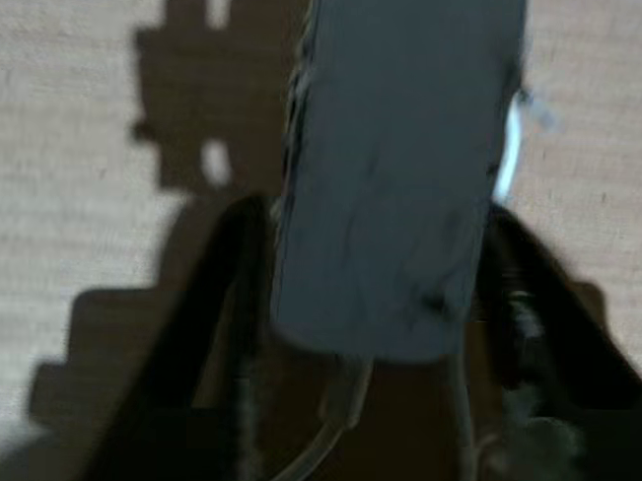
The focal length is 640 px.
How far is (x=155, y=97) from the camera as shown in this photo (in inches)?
5.42

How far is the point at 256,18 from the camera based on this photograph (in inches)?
5.58

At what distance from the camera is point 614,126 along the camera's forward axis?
0.148 metres

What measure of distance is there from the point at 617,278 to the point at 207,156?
0.313 ft

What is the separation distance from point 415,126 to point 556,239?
6.8 cm

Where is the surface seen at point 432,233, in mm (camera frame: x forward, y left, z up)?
(95, -16, 1)

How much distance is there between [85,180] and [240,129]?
0.035m

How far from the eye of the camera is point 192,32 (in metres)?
0.140

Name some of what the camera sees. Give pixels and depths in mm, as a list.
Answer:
- adapter (395, 147): 92 mm

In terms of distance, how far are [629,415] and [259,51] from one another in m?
0.102

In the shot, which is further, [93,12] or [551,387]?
[93,12]

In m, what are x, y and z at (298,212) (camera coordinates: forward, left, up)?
(0.094, 0.003, 0.004)

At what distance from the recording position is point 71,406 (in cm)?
13.0

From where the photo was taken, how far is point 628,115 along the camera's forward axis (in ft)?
0.488

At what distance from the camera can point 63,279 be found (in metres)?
0.132

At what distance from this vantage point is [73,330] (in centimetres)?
13.2

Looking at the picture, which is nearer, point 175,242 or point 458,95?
point 458,95

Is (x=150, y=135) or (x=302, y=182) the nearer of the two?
(x=302, y=182)
